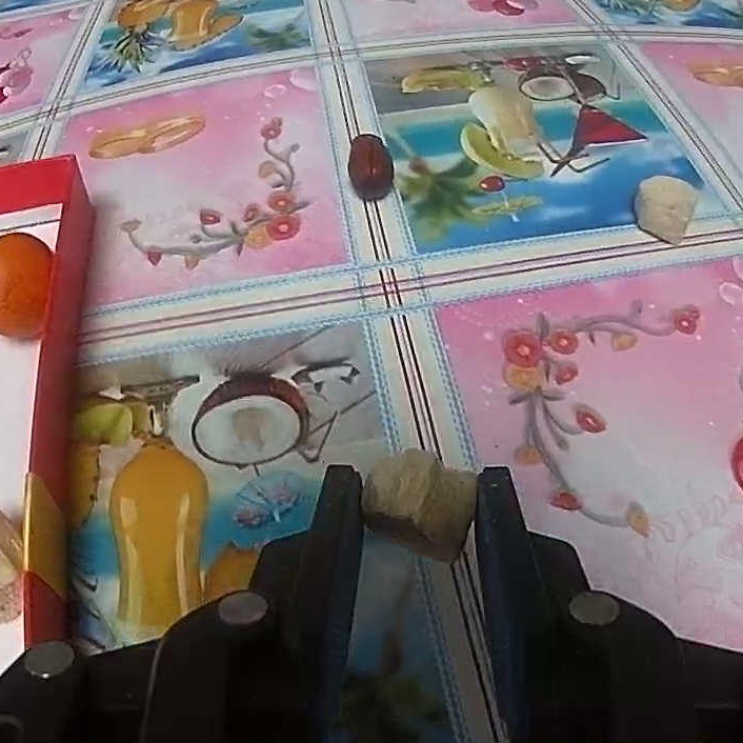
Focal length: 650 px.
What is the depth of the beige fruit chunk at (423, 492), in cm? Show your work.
Real span ≈ 1.8 cm
Endpoints: (399, 542), (439, 460)
Apparent span = √((439 - 399)² + (542 - 460)²) = 91 px
Distance = focal length × real span / apparent span = 650 × 1.8 / 91 = 12.9 cm
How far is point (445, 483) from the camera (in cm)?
12.2
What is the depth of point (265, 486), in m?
0.17
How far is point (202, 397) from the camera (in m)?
0.18
